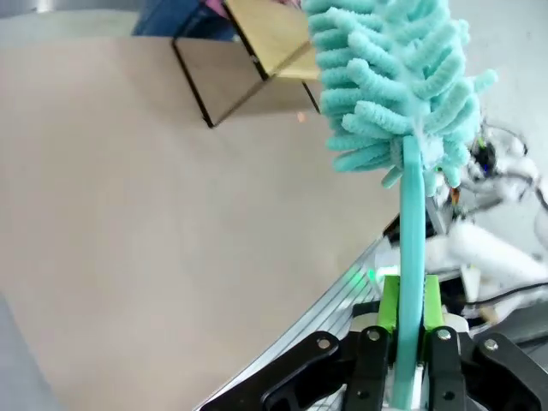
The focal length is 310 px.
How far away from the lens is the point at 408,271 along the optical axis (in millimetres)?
111

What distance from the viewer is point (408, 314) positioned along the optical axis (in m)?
0.107

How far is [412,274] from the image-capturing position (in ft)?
0.361

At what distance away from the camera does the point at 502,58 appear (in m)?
1.876

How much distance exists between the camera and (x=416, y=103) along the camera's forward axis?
120mm

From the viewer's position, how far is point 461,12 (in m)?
1.905
